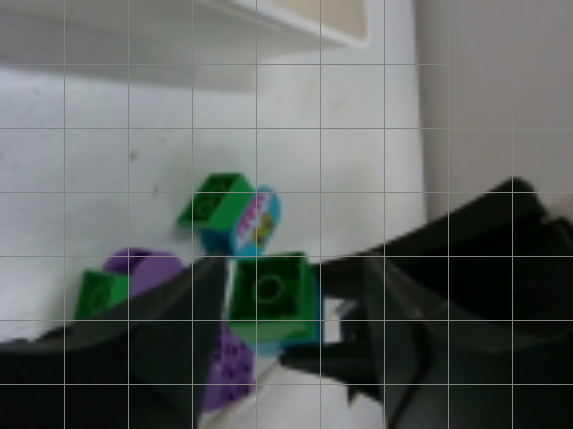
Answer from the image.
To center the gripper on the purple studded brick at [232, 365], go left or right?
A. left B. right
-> A
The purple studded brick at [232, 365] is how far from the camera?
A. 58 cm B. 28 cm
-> B
